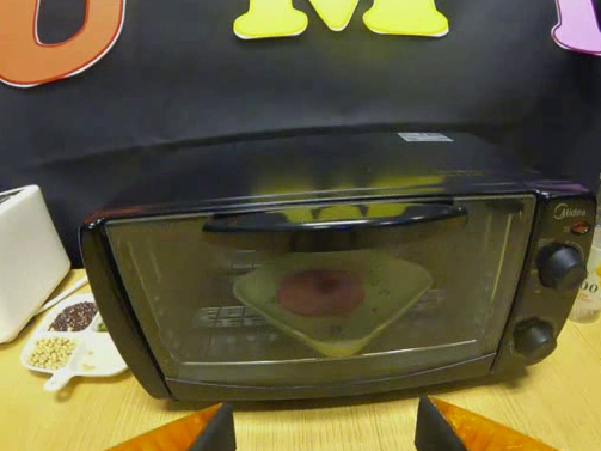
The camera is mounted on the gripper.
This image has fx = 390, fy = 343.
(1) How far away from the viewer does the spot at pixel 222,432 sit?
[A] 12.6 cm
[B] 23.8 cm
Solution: A
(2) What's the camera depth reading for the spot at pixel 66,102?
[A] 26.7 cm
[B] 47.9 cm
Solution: B
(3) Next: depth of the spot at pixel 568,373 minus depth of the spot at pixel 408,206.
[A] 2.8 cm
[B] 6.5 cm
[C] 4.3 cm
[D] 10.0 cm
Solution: B
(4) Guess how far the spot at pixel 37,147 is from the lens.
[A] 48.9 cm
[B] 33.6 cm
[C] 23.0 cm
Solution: A
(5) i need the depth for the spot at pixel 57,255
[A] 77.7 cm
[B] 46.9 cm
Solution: B
